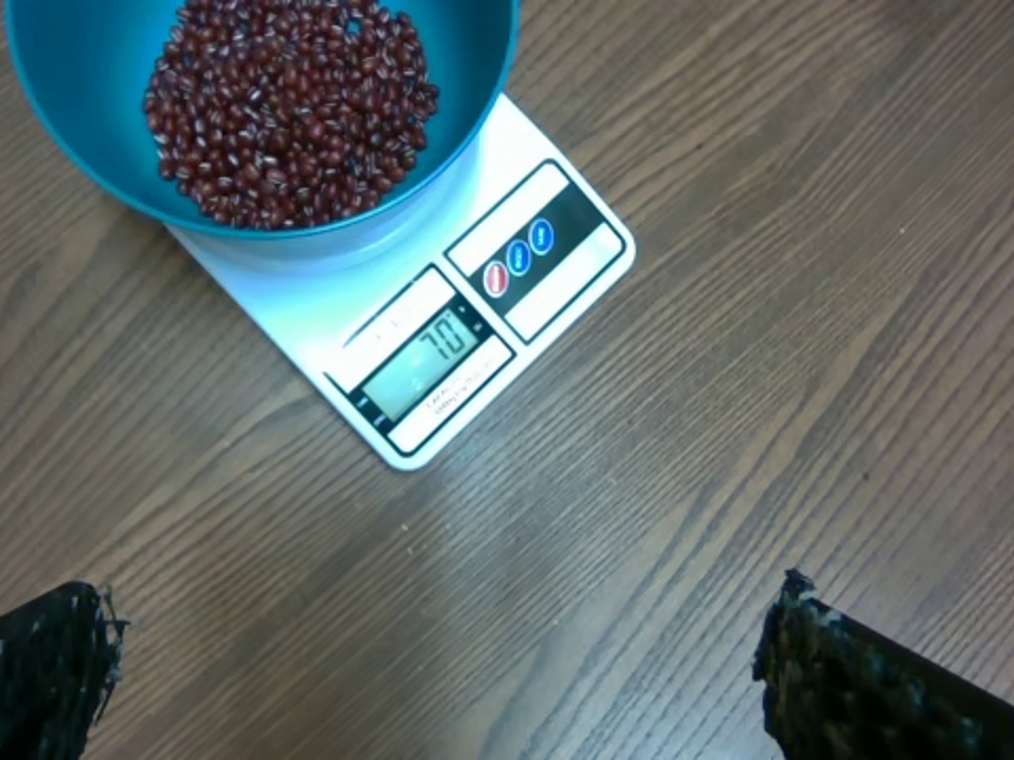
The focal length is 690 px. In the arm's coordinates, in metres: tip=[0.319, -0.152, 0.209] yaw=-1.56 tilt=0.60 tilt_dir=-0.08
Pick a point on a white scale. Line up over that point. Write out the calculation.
White scale: pixel (410, 305)
Spot straight below the gripper: (413, 523)
Gap right in the image: about -0.002 m
Gap up in the image: about 0.094 m
Image right, in the arm's axes = (cos(yaw), sin(yaw)) = (cos(-1.56), sin(-1.56)) = (0.011, -1.000)
Image up, in the arm's axes = (-sin(yaw), cos(yaw)) = (1.000, 0.011)
Move = gap right * image right + gap up * image up = -0.002 * (0.011, -1.000) + 0.094 * (1.000, 0.011) = (0.094, 0.003) m
Target = tip + move = (0.319, -0.152) + (0.094, 0.003) = (0.413, -0.149) m
Length of the move = sqrt(0.094^2 + 0.003^2) = 0.094 m
Lined up before moving (within 0.02 m)? 0.094 >= 0.02, so no
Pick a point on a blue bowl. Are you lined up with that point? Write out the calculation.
Blue bowl: pixel (87, 43)
Spot straight below the gripper: (413, 523)
Gap right in the image: about -0.123 m
Gap up in the image: about 0.177 m
Image right, in the arm's axes = (cos(yaw), sin(yaw)) = (cos(-1.56), sin(-1.56)) = (0.011, -1.000)
Image up, in the arm's axes = (-sin(yaw), cos(yaw)) = (1.000, 0.011)
Move = gap right * image right + gap up * image up = -0.123 * (0.011, -1.000) + 0.177 * (1.000, 0.011) = (0.176, 0.125) m
Target = tip + move = (0.319, -0.152) + (0.176, 0.125) = (0.495, -0.027) m
Length of the move = sqrt(0.176^2 + 0.125^2) = 0.216 m
Lined up (within 0.02 m)? 0.216 >= 0.02, so no
